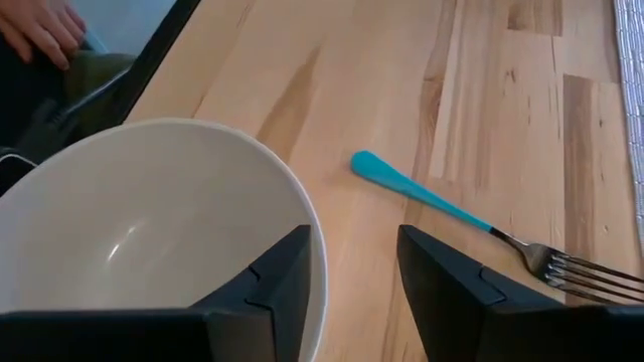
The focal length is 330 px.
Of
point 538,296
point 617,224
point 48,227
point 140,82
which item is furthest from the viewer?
point 140,82

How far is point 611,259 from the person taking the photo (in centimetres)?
19.6

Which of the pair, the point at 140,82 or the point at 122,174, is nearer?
the point at 122,174

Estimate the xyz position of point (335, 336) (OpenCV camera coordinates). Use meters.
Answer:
(0.004, 0.087, 0.184)

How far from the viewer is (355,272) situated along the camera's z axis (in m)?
0.200

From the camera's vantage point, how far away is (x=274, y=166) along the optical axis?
0.521 ft

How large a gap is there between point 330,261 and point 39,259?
0.151 meters

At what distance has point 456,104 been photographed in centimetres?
25.2

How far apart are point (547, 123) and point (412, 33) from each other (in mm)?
133

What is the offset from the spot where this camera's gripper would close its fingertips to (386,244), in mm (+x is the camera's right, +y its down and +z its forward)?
(27, 21, 97)

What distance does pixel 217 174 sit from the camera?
18.9cm

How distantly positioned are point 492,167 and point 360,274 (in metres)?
0.119

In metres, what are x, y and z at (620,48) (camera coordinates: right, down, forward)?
(0.240, -0.110, 0.266)

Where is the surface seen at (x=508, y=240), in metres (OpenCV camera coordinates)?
(0.112, 0.036, 0.201)

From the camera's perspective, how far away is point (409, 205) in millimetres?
218

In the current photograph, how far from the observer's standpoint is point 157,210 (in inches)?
7.88

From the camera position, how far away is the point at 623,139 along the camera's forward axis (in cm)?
23.1

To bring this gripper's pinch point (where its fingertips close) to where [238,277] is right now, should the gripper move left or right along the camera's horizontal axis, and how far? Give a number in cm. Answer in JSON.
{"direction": "left", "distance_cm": 2.9}

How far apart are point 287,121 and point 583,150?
215mm

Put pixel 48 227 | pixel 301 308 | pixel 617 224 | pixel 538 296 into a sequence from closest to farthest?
1. pixel 538 296
2. pixel 301 308
3. pixel 48 227
4. pixel 617 224

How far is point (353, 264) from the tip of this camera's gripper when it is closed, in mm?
98

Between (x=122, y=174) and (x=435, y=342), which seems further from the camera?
(x=122, y=174)

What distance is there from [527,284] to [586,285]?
0.108 ft

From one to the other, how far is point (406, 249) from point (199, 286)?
151 mm

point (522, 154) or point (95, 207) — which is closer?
point (95, 207)

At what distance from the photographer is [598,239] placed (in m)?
0.201

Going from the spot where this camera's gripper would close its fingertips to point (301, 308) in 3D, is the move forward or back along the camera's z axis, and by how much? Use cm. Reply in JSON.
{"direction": "back", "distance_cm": 2.3}
